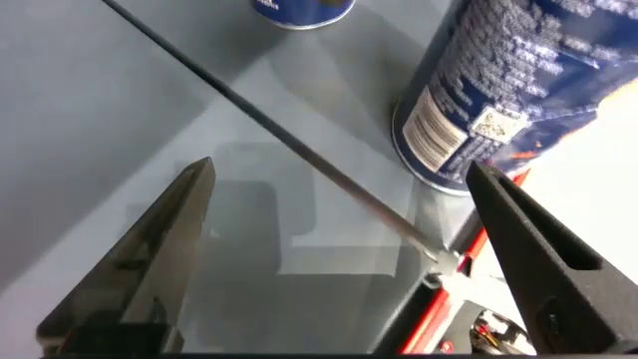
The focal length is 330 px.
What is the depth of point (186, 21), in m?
0.190
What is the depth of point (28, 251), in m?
0.142
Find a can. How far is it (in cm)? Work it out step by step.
Pixel: (293, 14)
Edges: (260, 14), (345, 14)
Span in the image = 345 - 260 = 85 px
True span: about 4.9 cm
Depth = focal length * true span / span in the image = 330 * 4.9 / 85 = 19.0 cm
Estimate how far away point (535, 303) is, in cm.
9.0
